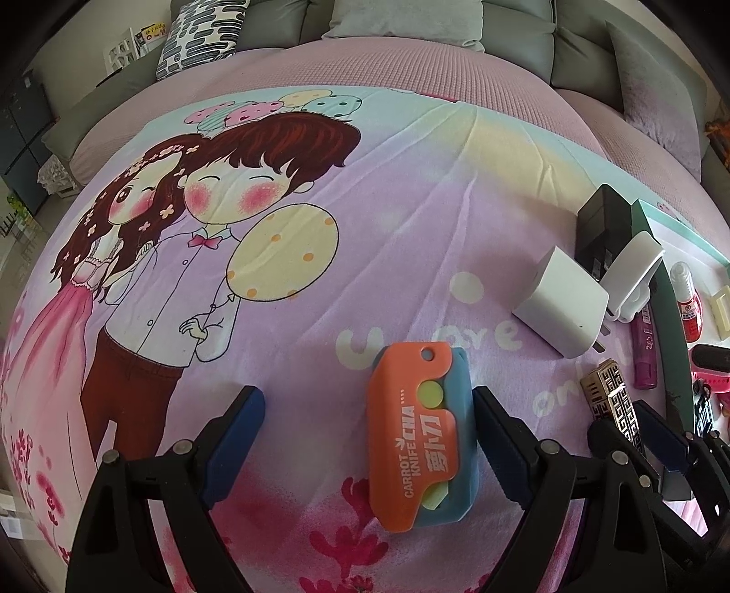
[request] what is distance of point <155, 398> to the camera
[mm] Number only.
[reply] 109
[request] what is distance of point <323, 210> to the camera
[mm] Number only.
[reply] 154
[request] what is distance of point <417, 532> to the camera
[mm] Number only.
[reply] 86
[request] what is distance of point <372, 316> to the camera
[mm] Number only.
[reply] 128
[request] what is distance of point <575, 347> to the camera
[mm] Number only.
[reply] 105
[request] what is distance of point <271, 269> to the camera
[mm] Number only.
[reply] 140
